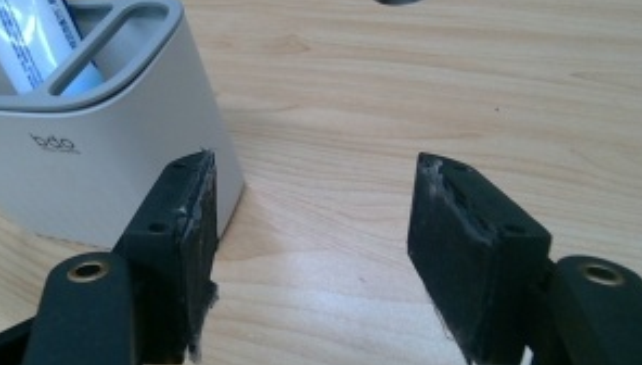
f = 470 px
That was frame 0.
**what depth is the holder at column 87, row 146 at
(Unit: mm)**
Approx. 172 millimeters.

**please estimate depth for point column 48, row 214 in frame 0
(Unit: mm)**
Approx. 237 millimeters.

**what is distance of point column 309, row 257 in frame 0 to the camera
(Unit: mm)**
Approx. 236 millimeters.

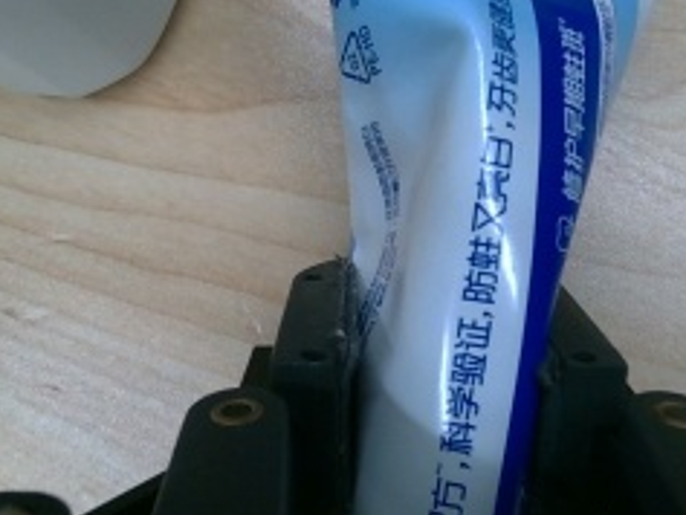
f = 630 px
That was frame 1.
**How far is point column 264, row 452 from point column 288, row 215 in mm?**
Approx. 62 millimeters.

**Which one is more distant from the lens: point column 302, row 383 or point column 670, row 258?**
Point column 670, row 258.

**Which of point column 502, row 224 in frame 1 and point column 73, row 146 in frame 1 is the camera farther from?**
Point column 73, row 146 in frame 1.

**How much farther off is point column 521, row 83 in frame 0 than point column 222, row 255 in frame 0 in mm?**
Approx. 48 millimeters.

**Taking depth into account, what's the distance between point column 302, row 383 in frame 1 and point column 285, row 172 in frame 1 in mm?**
Approx. 56 millimeters.

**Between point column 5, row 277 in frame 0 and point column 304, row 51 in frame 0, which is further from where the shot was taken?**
Point column 304, row 51 in frame 0.

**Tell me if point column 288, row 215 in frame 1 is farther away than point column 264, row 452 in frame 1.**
Yes.

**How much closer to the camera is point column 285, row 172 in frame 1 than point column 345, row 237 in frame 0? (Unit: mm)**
120 millimeters.

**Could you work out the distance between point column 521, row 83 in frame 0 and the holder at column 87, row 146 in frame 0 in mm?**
Approx. 244 millimeters.

